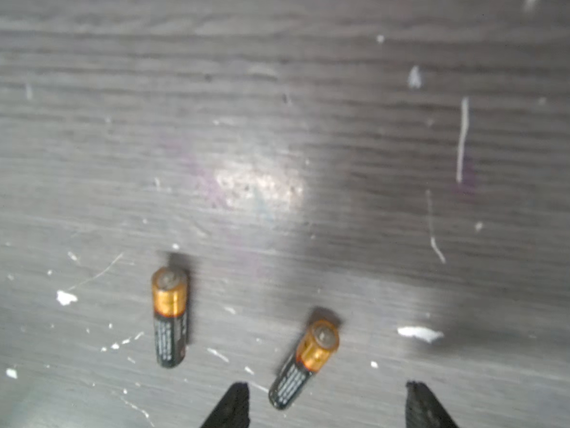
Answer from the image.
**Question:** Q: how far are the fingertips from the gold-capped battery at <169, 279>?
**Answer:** 2.3 in

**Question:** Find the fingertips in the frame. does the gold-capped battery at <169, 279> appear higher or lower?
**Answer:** higher

